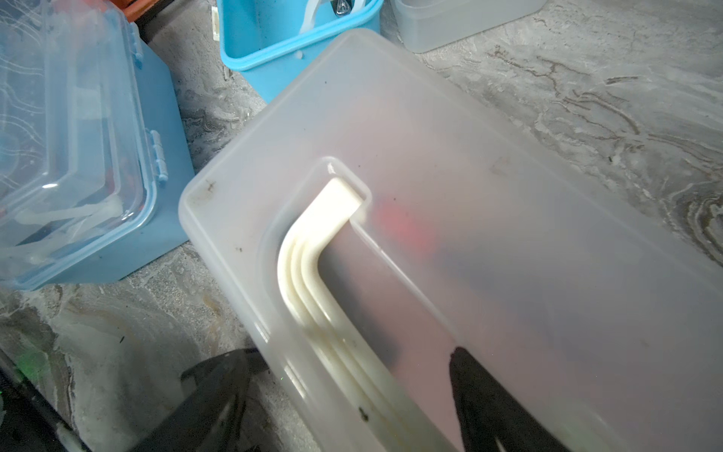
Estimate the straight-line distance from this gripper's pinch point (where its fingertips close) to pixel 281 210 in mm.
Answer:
73

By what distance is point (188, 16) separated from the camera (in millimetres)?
373

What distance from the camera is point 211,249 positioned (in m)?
0.124

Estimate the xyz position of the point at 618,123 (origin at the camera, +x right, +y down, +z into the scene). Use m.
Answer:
(0.218, -0.075, 0.206)

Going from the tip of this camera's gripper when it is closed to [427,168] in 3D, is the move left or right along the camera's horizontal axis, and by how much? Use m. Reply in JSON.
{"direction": "right", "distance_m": 0.035}

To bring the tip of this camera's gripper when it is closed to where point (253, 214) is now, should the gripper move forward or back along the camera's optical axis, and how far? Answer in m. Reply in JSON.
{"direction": "forward", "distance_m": 0.031}

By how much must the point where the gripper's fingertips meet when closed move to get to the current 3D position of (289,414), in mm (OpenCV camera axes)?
(-53, 98, 115)

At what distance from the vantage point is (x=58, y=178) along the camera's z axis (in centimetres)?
18.3

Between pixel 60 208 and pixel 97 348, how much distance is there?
0.524 ft

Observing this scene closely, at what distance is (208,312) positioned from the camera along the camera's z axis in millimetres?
248

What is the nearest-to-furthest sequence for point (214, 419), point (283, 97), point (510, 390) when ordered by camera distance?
point (214, 419), point (510, 390), point (283, 97)

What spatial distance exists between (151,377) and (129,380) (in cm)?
2.5

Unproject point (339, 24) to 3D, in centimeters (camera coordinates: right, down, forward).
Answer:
(-1.1, -15.1, 20.7)

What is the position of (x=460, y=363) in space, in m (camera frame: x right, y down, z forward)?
(0.040, 0.048, 0.092)

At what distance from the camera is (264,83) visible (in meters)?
0.256

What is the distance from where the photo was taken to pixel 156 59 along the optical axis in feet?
1.052

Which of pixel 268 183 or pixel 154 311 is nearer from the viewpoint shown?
pixel 268 183

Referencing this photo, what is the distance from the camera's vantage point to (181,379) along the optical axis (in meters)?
0.237

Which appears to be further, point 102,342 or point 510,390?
point 102,342

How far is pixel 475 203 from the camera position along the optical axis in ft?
0.381

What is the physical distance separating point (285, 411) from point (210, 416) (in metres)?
0.177

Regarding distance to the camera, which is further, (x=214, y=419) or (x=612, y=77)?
(x=612, y=77)

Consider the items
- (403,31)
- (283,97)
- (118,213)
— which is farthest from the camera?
(403,31)

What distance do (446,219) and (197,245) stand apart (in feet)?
0.397

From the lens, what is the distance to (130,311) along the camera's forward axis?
26.6 cm

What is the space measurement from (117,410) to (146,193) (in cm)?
20.2

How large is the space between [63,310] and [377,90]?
0.404 m
